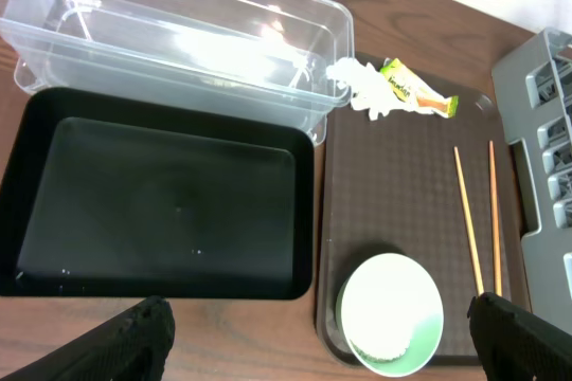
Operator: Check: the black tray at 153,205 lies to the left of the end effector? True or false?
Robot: True
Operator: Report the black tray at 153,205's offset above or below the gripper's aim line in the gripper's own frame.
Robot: Down: 9.5 cm
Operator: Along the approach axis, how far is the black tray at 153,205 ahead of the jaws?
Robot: 23.5 cm
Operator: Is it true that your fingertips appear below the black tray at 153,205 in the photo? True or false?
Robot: True
